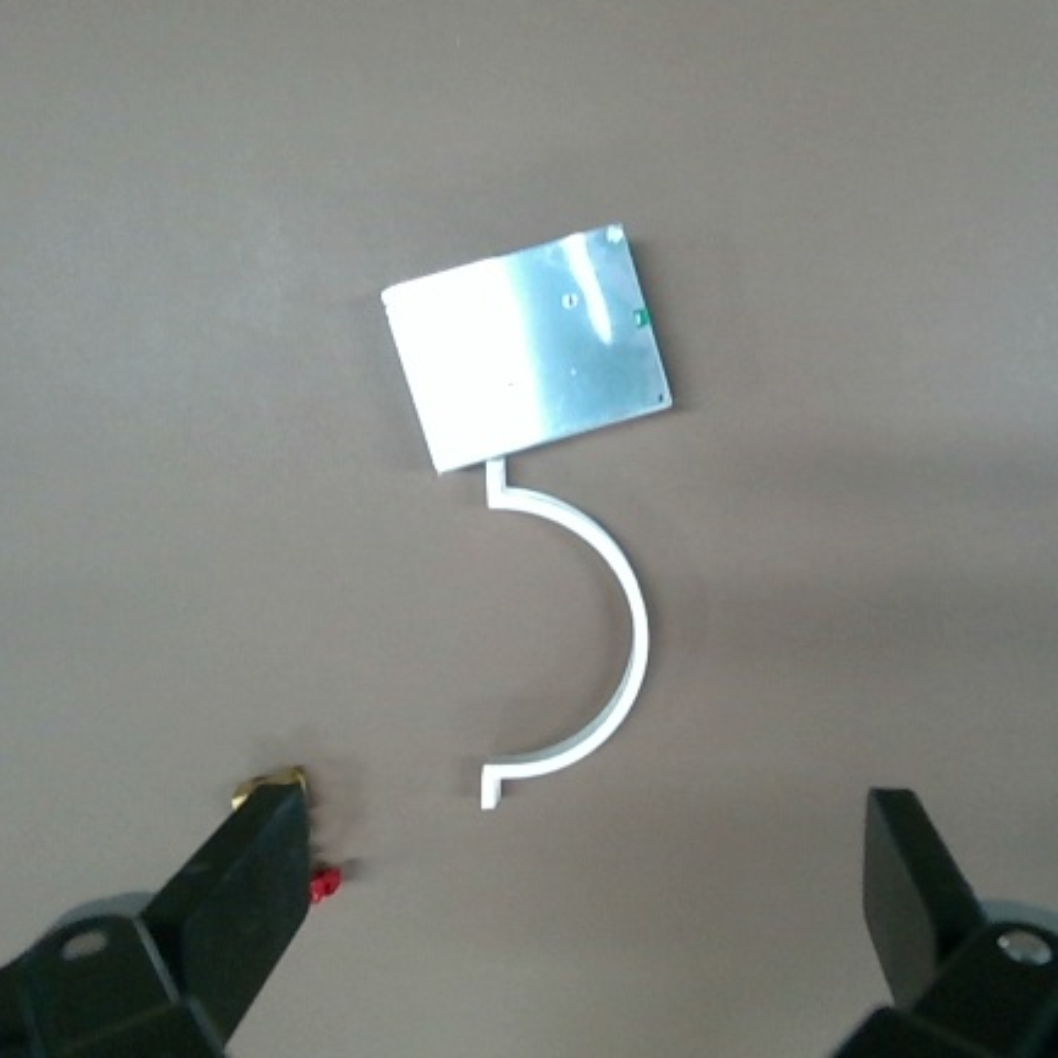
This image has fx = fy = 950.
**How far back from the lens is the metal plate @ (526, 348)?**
Approximately 495 mm.

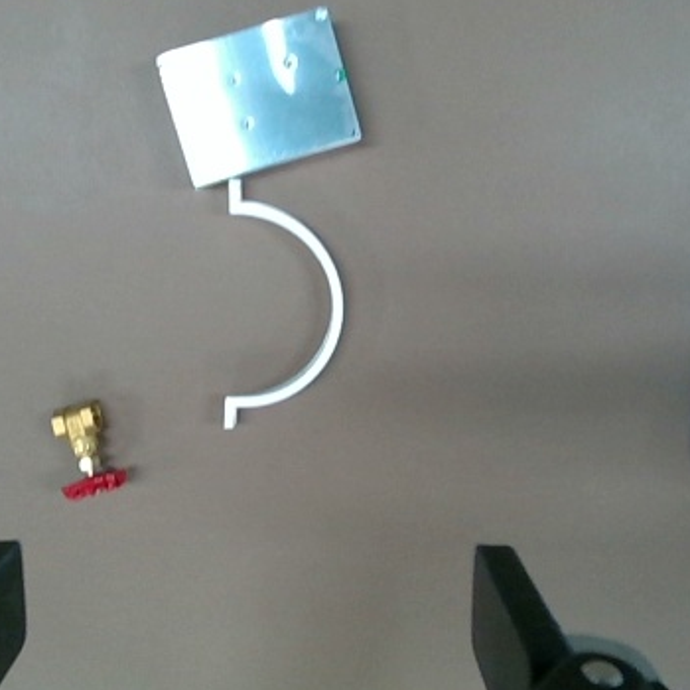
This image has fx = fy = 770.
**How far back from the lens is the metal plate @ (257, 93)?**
Approximately 562 mm.

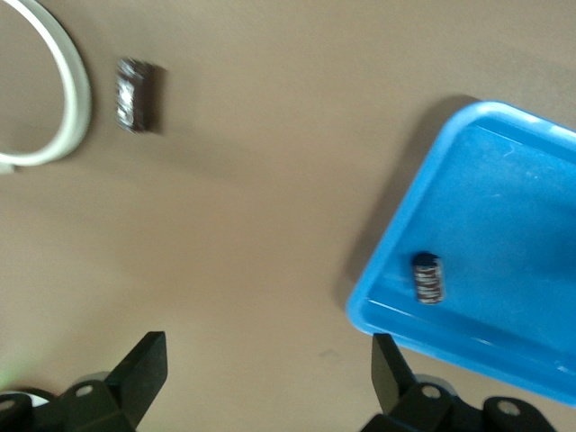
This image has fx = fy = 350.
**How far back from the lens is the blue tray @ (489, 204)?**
Approximately 343 mm.

